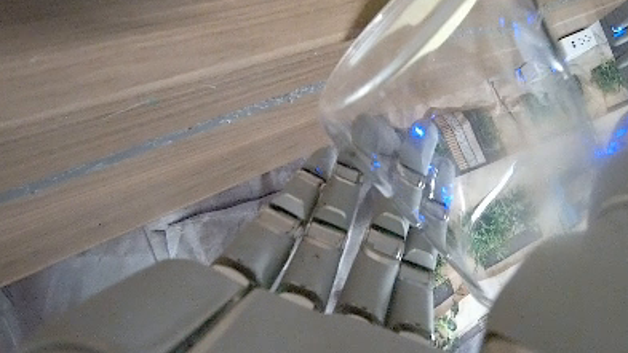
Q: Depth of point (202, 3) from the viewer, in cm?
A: Roughly 21.1 centimetres
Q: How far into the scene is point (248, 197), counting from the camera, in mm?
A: Roughly 607 millimetres
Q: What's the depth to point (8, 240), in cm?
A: Roughly 37.7 centimetres
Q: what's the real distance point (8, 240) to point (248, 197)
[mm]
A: Roughly 286 millimetres
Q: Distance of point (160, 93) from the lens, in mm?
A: Roughly 269 millimetres
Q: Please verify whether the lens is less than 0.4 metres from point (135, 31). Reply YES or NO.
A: YES
